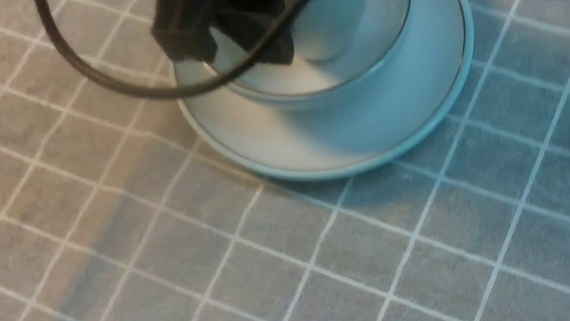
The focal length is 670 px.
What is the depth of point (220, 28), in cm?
32.2
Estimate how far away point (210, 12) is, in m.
0.29
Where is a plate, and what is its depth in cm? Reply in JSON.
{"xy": [322, 143], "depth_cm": 38.7}
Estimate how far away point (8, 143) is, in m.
0.42
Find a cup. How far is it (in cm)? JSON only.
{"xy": [326, 26], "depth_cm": 34.6}
